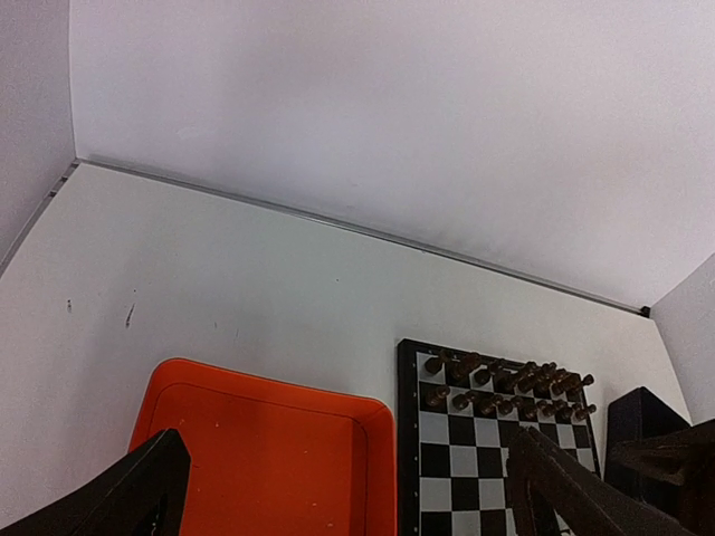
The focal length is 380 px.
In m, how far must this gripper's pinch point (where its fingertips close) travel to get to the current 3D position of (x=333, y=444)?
0.234

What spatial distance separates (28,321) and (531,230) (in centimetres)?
63.7

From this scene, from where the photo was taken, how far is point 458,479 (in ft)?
0.986

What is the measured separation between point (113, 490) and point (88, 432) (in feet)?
0.818

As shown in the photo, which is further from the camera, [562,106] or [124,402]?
[562,106]

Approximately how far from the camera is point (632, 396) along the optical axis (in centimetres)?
40.7

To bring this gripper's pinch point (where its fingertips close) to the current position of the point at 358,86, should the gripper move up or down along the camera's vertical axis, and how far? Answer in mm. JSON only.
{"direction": "up", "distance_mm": 239}

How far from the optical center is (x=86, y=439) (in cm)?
22.9

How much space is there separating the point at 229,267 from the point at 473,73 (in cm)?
33.2

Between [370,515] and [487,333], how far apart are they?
27.6 cm

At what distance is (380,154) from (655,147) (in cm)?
40.1

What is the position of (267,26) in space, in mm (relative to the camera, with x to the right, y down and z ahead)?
(-78, -233, 321)

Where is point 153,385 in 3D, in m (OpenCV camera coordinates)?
(-0.142, 0.091, 0.245)

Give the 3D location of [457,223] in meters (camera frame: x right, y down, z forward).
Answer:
(0.156, -0.053, 0.519)

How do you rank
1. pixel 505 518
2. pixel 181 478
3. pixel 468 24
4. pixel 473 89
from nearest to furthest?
pixel 181 478
pixel 505 518
pixel 468 24
pixel 473 89

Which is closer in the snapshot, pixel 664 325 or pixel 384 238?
pixel 384 238

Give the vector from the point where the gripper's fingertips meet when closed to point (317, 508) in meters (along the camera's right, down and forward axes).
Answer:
(-0.023, 0.146, 0.169)

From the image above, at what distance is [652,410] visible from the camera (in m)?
0.403

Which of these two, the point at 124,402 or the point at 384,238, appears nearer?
the point at 124,402

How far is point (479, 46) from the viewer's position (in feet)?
1.096

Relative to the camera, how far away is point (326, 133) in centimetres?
41.7

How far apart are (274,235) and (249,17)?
0.243 m

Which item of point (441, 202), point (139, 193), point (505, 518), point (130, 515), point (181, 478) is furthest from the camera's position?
point (441, 202)

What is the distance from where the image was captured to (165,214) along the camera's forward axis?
39.8 centimetres

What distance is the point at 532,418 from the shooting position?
1.216ft

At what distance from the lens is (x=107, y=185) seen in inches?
15.42

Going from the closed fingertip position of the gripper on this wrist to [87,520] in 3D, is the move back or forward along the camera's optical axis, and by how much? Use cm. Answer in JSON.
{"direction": "back", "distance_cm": 4.5}
